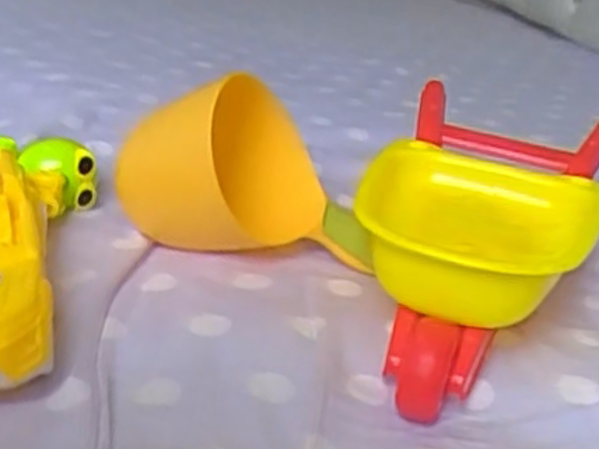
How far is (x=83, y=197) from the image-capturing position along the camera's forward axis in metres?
0.594

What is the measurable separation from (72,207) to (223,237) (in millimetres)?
117

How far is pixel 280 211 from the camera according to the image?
2.033 feet

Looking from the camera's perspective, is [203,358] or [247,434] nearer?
[247,434]

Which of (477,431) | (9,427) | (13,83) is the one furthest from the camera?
(13,83)

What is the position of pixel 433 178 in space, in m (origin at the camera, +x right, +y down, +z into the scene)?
(0.086, -0.030, 0.576)

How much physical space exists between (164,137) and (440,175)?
18.2cm

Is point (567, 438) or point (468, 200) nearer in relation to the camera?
point (567, 438)

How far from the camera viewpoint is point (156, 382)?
1.454ft

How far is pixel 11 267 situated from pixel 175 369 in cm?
9.7

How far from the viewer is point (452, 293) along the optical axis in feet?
1.496

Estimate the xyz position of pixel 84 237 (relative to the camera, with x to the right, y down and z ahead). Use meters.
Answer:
(-0.138, 0.008, 0.564)

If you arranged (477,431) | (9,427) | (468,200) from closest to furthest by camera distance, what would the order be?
1. (9,427)
2. (477,431)
3. (468,200)

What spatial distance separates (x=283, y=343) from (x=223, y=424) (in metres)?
0.078

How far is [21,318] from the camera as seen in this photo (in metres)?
0.397

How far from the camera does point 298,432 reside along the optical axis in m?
0.422

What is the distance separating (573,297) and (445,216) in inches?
4.17

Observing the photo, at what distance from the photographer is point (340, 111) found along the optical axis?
95.0 centimetres

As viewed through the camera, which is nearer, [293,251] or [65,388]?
[65,388]

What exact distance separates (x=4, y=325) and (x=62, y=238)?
0.187m

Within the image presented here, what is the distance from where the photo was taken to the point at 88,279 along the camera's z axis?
0.511 m

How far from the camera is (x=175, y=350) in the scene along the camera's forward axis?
470 millimetres

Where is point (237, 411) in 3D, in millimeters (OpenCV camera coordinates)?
(-30, 91, 433)
